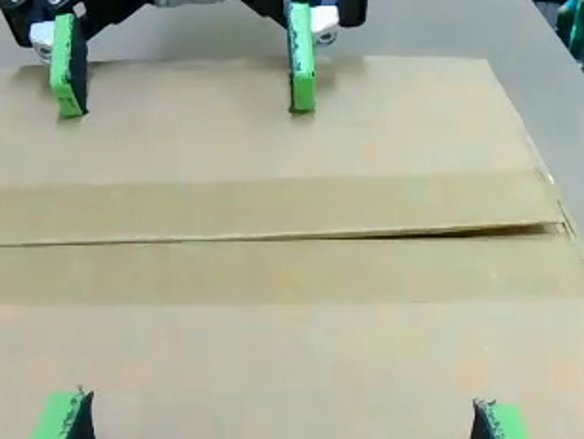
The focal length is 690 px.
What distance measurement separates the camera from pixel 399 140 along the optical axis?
24.3 cm

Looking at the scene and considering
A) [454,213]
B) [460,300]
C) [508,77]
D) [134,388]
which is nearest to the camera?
[134,388]

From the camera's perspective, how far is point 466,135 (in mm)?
245

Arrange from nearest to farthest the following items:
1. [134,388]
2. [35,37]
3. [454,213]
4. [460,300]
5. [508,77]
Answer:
[134,388]
[460,300]
[454,213]
[35,37]
[508,77]

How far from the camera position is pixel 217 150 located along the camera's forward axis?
0.797 ft

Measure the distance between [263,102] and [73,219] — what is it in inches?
3.75

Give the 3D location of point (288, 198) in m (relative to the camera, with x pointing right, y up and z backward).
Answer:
(-0.001, 0.007, -0.219)

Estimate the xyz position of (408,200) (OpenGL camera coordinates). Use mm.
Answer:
(36, 6, -214)

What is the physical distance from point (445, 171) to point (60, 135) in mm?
140

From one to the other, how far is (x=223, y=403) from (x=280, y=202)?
79mm

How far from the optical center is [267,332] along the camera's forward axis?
0.567 ft

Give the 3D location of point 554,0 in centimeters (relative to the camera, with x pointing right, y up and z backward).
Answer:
(65.7, 54.4, -159.3)

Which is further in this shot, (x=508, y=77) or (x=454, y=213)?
(x=508, y=77)

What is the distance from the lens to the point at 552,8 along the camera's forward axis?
1.622m

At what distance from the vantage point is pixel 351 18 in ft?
0.897

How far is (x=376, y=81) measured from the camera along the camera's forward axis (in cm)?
28.1

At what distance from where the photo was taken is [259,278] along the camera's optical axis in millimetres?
188

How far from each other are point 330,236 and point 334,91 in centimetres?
9.2

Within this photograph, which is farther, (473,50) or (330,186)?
(473,50)

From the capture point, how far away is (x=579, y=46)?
6.456 ft

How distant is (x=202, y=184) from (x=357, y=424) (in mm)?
103

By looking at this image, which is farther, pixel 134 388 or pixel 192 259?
pixel 192 259

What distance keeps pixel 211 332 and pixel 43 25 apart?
165 mm
